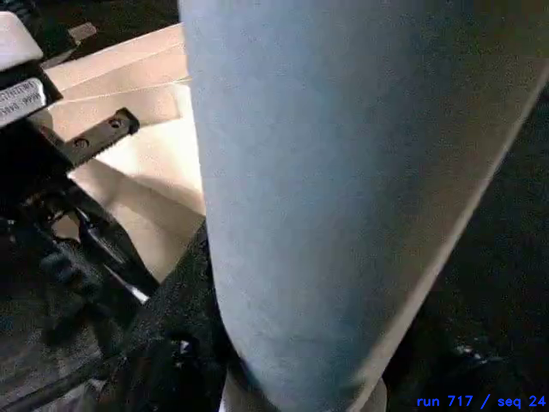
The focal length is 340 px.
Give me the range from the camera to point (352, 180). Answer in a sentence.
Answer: The distance between the camera and point (352, 180) comes out to 44 mm.
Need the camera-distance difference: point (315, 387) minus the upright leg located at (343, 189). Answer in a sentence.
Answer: Point (315, 387) sits deeper in the scene than the upright leg located at (343, 189), by 31 mm.
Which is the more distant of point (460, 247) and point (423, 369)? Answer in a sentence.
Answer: From the camera's viewpoint, the farther of point (460, 247) and point (423, 369) is point (460, 247).
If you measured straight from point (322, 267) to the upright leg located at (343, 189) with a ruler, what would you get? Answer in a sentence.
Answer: The 3D distance between point (322, 267) and the upright leg located at (343, 189) comes to 15 mm.
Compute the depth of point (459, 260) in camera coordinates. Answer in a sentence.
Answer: Point (459, 260) sits 198 mm from the camera.
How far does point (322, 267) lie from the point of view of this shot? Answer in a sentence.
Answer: In camera coordinates, point (322, 267) has a depth of 53 mm.
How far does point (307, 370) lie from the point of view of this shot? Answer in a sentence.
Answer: In this image, the depth of point (307, 370) is roughly 71 mm.
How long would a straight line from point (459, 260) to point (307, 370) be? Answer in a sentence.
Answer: Measured in 3D, the distance from point (459, 260) to point (307, 370) is 163 mm.
